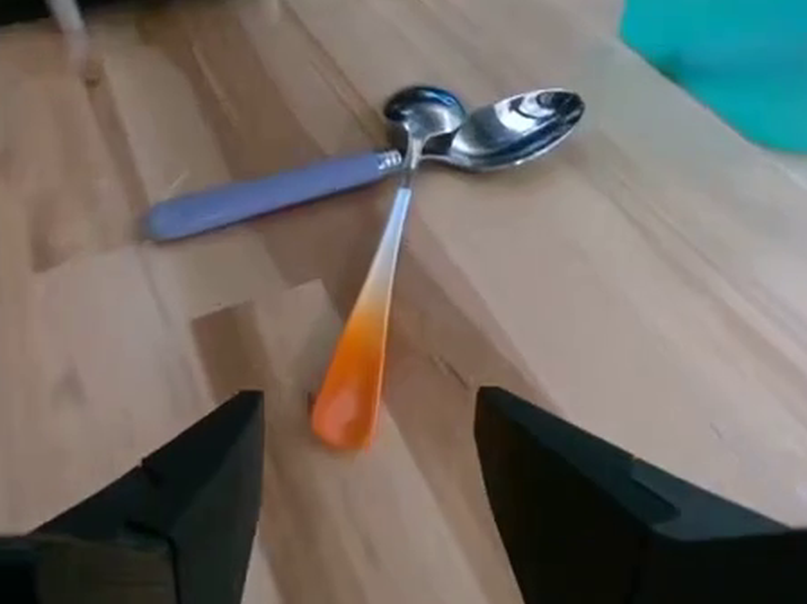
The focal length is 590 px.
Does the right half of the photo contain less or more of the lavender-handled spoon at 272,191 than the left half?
Less.

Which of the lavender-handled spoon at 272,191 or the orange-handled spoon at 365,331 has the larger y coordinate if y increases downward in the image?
The orange-handled spoon.

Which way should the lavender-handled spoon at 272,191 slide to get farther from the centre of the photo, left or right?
Left.

